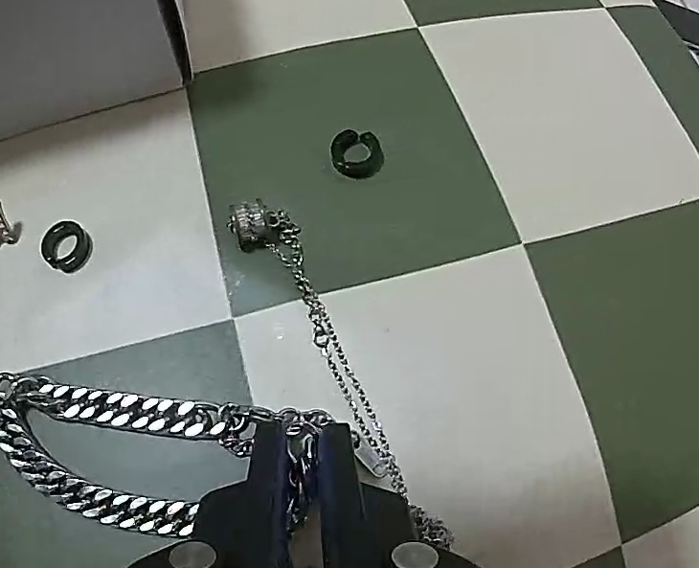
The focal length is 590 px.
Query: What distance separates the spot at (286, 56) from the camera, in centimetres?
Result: 17.2 cm.
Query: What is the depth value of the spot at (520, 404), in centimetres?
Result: 13.5 cm.
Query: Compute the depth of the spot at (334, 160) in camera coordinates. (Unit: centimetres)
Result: 15.5 cm.
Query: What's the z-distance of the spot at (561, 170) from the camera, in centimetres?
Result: 16.0 cm.
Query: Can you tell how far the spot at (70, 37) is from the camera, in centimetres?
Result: 13.4 cm.
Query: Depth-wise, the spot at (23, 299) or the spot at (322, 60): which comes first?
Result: The spot at (23, 299).
